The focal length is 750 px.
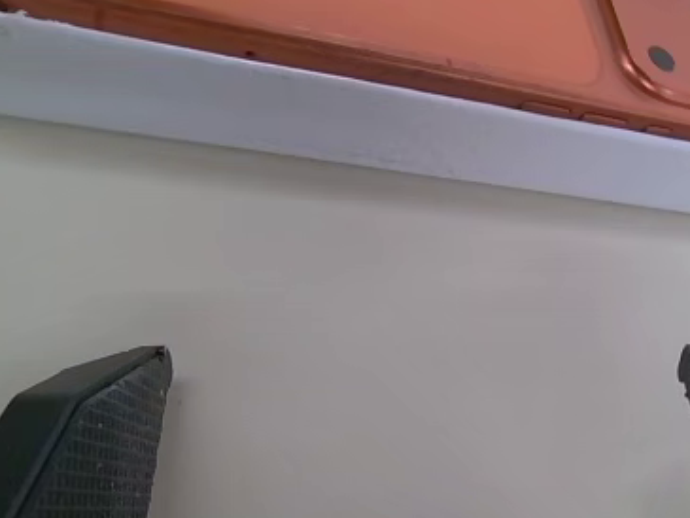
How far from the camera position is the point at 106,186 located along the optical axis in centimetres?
12.3

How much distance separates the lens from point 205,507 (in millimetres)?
101

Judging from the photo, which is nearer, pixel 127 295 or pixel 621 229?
pixel 127 295

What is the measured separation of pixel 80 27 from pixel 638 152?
4.29 inches

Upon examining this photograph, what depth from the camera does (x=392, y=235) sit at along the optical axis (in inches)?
5.50

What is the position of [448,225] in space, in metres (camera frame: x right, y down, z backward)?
(0.020, -0.006, -0.147)

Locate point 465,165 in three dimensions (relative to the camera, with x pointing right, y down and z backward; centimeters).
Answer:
(2.4, -1.9, -15.1)

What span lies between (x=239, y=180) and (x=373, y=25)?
0.118 ft

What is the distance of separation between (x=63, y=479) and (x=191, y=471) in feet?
0.125

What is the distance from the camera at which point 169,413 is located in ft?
0.350

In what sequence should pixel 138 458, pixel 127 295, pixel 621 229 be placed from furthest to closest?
pixel 621 229, pixel 127 295, pixel 138 458

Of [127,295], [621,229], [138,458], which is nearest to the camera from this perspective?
[138,458]

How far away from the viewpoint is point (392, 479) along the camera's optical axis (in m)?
0.114

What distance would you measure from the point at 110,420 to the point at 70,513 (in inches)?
0.51

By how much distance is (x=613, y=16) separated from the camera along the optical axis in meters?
0.168

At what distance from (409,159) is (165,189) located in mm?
48

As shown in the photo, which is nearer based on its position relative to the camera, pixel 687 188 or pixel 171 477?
pixel 171 477

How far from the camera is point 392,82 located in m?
0.137

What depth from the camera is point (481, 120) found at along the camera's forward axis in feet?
0.456

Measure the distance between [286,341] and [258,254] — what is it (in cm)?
1.6

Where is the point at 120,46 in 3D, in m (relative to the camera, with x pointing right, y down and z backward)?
(-0.033, -0.031, -0.114)

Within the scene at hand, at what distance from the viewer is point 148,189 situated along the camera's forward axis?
0.125 m
